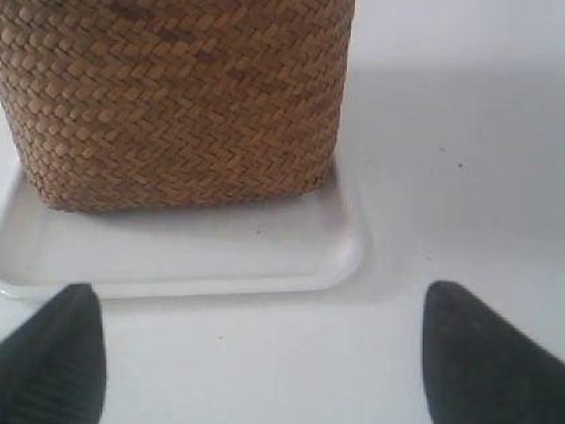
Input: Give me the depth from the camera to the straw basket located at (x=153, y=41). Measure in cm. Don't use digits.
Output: twenty-seven centimetres
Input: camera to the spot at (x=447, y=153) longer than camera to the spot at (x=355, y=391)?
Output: yes
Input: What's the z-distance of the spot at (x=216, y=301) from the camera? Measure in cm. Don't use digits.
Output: thirty-three centimetres
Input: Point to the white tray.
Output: (x=180, y=253)
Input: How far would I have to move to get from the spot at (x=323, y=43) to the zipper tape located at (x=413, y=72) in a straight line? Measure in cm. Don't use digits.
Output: zipper tape not found
